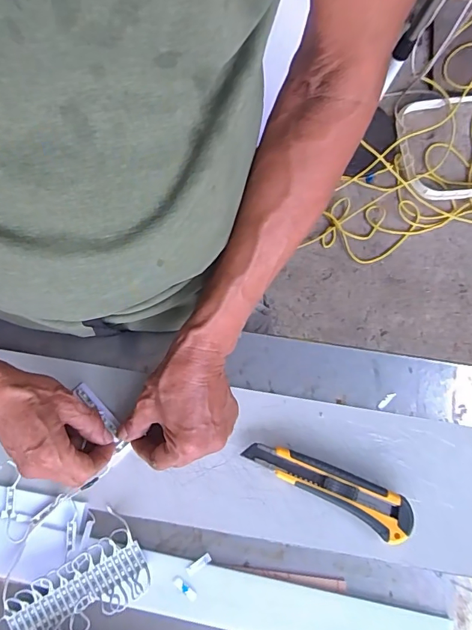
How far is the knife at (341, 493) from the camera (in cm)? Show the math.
Opposite edges: (255, 442), (410, 536)
Physical size across the view: about 17.3 cm
Size in pixels = sqrt((410 - 255)^2 + (536 - 442)^2) = 181 px
Focal length: about 440 px
Depth = focal length * physical size / size in pixels = 440 * 17.3 / 181 = 42.1 cm
